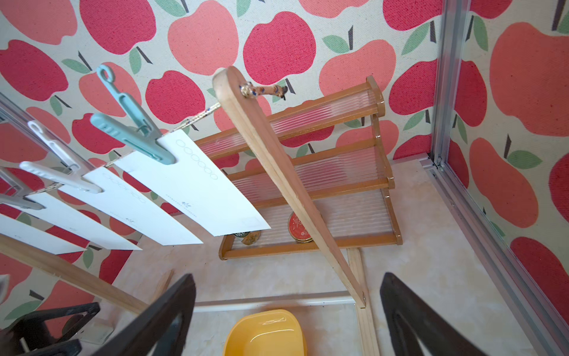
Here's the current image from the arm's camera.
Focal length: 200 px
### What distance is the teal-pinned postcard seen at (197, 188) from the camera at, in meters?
0.207 m

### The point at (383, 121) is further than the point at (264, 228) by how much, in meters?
0.345 m

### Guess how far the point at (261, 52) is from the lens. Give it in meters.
0.510 m

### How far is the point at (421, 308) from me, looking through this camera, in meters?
0.069 m

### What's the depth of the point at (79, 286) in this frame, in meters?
0.432 m

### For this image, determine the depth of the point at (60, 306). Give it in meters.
0.653 m

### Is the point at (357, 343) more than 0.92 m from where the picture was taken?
Nope

